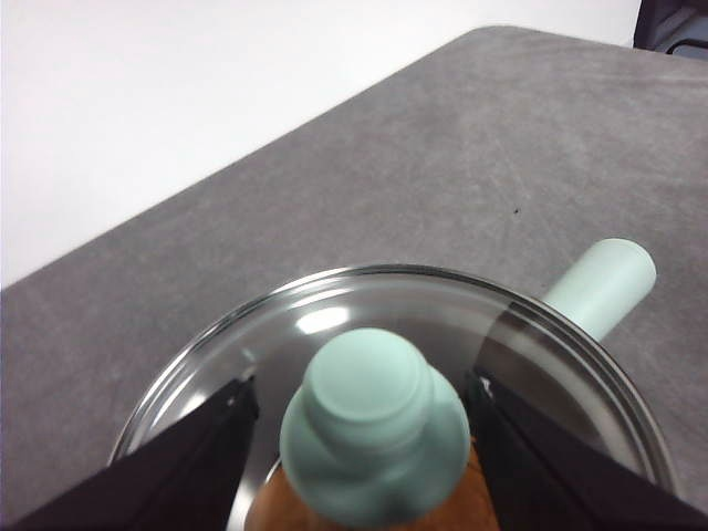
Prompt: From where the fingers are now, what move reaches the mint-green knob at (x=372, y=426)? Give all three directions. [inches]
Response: right: 0.0, down: 0.0, back: 0.6

